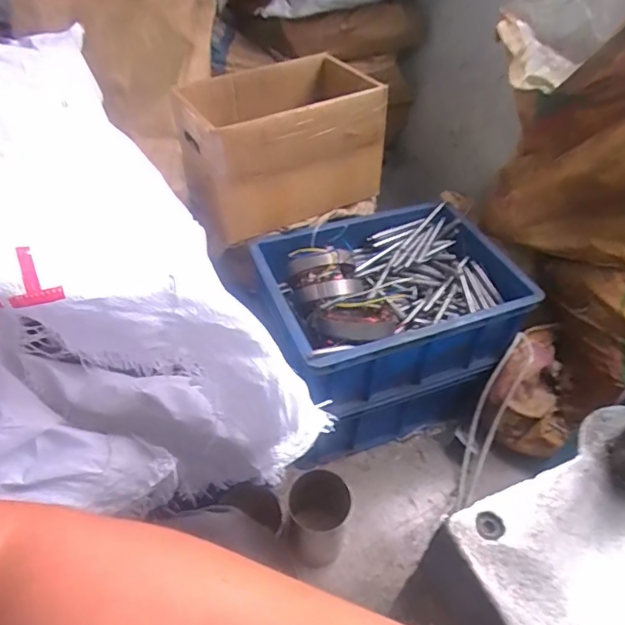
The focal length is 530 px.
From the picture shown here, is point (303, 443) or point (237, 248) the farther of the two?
point (237, 248)

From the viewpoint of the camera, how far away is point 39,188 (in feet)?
2.602

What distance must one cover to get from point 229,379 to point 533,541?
0.932ft

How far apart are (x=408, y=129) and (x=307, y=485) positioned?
1.158m

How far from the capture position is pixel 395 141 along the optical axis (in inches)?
64.40

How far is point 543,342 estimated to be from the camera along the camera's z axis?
3.058 feet

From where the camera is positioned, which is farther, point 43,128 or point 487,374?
point 487,374

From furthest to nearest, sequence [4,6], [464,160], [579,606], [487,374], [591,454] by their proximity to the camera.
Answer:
[464,160], [4,6], [487,374], [591,454], [579,606]

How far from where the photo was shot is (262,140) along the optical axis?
0.798 metres

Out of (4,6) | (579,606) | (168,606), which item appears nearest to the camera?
(168,606)

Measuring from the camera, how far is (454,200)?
4.024ft

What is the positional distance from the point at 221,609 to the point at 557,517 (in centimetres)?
28.8

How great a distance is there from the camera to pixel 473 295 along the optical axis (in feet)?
2.944

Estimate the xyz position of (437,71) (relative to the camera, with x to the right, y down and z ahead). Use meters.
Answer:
(0.350, -0.673, 1.470)

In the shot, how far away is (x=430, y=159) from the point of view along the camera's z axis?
5.011ft

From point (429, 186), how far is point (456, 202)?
0.314 meters

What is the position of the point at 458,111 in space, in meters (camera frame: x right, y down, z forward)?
(0.403, -0.556, 1.452)

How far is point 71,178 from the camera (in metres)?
0.799

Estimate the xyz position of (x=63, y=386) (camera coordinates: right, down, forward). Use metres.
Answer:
(-0.279, 0.082, 0.589)

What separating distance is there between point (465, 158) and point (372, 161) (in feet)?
2.159

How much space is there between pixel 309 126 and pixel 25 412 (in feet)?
1.881

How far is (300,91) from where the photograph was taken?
1.038 meters

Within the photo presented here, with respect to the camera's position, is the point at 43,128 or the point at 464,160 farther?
the point at 464,160
